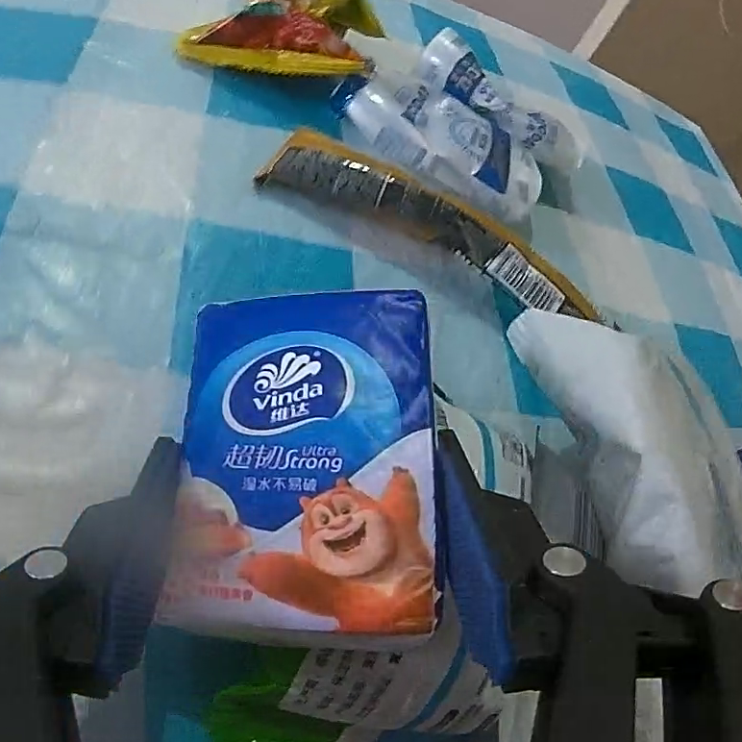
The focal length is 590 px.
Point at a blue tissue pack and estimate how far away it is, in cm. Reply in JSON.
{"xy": [315, 462], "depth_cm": 10.4}
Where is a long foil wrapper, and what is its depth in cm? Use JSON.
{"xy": [411, 212], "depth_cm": 19.9}
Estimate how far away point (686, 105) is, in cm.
112.2
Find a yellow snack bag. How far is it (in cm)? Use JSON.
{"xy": [286, 30], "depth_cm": 21.6}
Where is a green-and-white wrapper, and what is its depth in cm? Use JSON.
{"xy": [363, 703], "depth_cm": 9.6}
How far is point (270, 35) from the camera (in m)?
0.218
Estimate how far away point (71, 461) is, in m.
0.133
